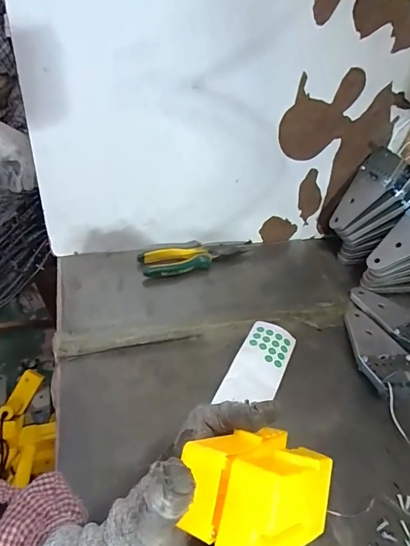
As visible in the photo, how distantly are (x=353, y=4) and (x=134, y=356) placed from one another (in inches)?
19.03

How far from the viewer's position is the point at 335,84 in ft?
1.672

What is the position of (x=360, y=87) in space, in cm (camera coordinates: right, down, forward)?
(20.7, -24.6, 52.2)

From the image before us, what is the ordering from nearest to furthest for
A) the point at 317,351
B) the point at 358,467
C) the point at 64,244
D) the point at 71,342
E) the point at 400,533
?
the point at 400,533 < the point at 358,467 < the point at 71,342 < the point at 317,351 < the point at 64,244

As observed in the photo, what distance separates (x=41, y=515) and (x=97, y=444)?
128 mm

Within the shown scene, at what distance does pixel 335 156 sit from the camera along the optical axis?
58.8 centimetres

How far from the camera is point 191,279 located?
1.863ft

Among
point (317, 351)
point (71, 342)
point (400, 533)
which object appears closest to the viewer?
point (400, 533)

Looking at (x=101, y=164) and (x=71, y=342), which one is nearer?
(x=71, y=342)

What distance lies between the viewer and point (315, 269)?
631 millimetres

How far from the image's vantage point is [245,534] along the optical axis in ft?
0.567

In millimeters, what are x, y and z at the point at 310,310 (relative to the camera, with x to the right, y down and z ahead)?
(153, 57, 552)

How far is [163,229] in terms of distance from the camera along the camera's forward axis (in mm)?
592

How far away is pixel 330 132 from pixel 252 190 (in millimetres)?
135

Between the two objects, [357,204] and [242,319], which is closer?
[242,319]

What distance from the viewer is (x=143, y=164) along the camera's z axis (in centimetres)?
51.8

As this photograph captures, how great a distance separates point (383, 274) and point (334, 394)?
0.218m

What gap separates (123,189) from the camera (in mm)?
536

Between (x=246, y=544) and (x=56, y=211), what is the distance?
0.473 metres

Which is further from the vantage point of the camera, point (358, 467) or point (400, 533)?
point (358, 467)

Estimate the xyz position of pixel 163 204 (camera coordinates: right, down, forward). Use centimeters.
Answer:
(-6.2, -9.9, 56.6)

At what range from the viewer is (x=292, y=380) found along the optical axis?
46.0 cm

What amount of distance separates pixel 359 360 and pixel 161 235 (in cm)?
33.5
